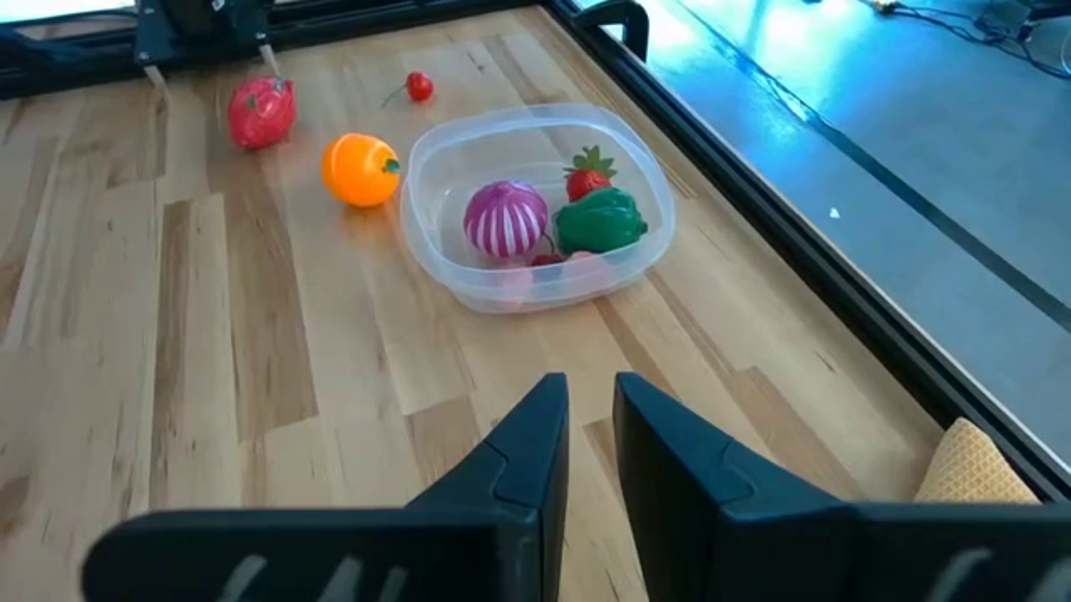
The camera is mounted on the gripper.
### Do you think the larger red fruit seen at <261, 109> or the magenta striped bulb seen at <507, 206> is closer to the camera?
The magenta striped bulb

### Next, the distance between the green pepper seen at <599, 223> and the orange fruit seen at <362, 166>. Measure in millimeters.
Around 176 millimeters

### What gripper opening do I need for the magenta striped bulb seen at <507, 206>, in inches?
Around 2.0 inches

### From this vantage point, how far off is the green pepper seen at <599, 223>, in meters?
Around 0.347 meters

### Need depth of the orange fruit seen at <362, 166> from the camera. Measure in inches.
Around 15.2 inches

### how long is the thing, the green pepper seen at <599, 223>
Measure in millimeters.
Around 56 millimeters

